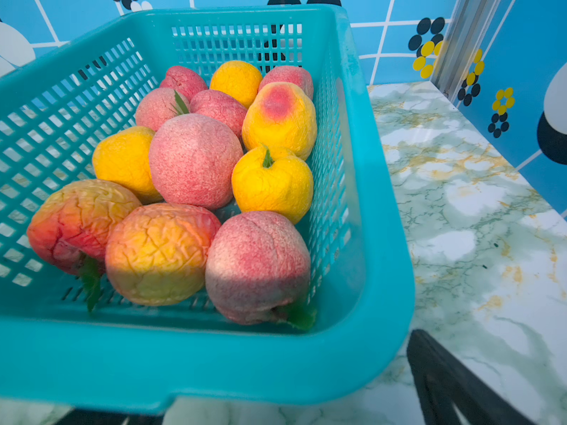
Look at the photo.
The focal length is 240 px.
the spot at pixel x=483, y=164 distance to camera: 10.2 in
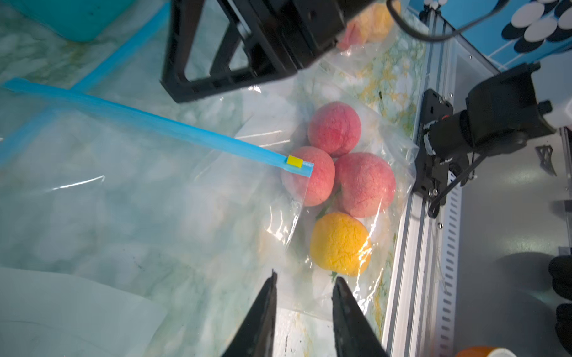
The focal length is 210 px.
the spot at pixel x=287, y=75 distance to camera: 3.7 in
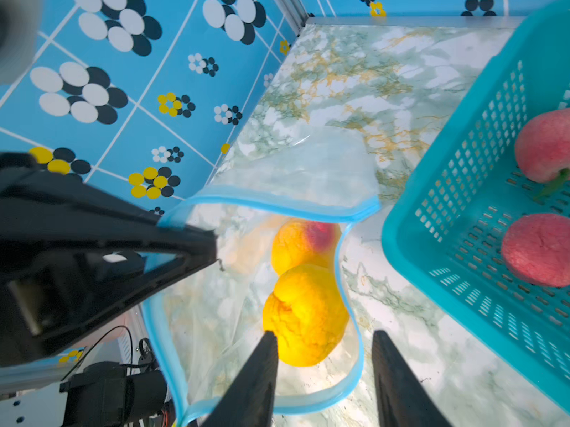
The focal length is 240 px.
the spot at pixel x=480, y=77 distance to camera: 7.7 in
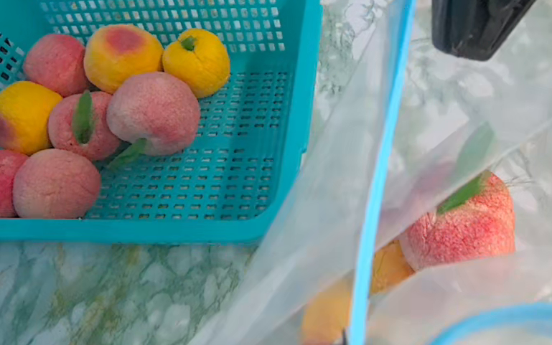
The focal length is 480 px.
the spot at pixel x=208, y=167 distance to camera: 18.9 in
